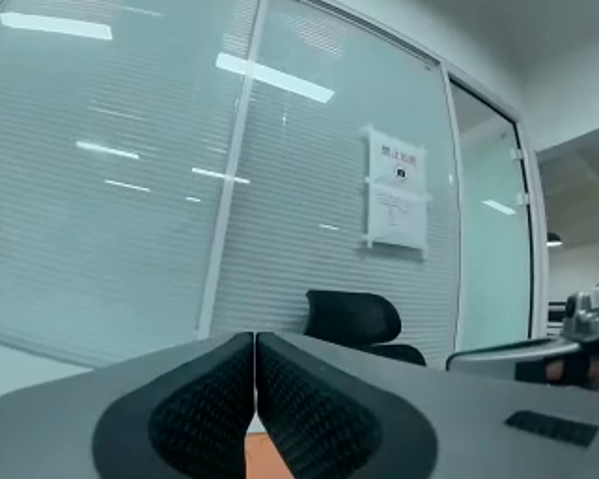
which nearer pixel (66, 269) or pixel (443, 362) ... pixel (66, 269)
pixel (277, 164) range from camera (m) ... 0.93
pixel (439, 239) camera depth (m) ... 1.24
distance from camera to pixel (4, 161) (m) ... 0.55
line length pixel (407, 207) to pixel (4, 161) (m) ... 1.48
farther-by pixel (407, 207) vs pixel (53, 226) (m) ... 0.55
